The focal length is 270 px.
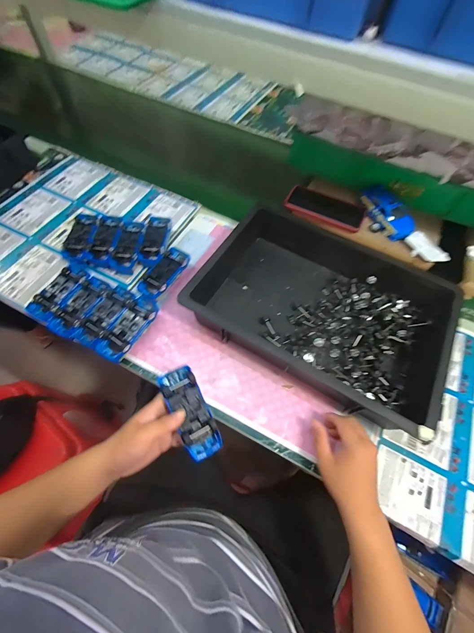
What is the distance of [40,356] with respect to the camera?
132.3 cm

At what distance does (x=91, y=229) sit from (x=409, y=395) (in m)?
0.709

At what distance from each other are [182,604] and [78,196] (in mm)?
837

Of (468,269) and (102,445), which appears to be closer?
(102,445)

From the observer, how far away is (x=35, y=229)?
663 mm

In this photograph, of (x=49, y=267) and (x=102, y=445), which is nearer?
(x=102, y=445)

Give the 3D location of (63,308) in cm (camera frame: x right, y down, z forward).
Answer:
(-33.3, -1.6, 52.7)

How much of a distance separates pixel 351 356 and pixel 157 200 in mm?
608

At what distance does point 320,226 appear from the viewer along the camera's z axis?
59.2 centimetres

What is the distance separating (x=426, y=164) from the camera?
53.8cm

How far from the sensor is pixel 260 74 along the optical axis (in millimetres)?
1229

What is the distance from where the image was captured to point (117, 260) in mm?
592

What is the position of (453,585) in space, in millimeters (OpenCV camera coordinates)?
(462, 574, 585)

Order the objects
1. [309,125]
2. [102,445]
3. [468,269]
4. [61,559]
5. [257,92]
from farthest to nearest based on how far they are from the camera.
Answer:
[257,92] → [309,125] → [468,269] → [102,445] → [61,559]

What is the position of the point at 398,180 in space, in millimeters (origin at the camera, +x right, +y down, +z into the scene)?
(349, -293, 590)

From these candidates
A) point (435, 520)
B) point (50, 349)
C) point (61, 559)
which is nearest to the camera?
point (61, 559)

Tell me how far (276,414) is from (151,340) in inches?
10.73

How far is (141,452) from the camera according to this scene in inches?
14.67

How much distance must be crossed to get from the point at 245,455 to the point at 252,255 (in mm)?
833

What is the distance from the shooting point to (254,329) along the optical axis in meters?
0.548

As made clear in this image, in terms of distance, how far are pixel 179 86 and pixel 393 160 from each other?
941mm

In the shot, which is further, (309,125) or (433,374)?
(309,125)

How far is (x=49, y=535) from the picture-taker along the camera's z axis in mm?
357
